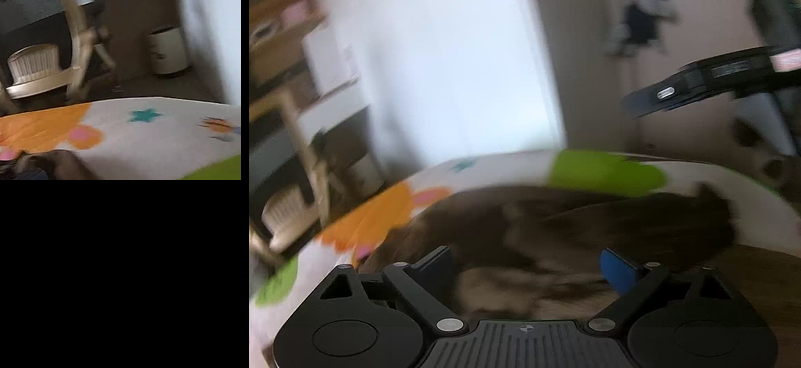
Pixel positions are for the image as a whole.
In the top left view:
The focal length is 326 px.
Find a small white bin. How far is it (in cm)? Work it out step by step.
Position in the image: (167, 50)
Edge pixels: (163, 28), (172, 76)
Apparent span = √((172 − 163)² + (76 − 28)²) = 49 px
Actual span ≈ 29.0 cm
Depth = focal length × actual span ÷ apparent span = 326 × 29.0 ÷ 49 = 192.9 cm
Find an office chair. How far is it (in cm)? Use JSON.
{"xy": [26, 28], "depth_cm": 111.7}
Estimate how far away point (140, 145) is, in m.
0.371
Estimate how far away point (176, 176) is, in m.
0.303
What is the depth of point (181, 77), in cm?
190.3
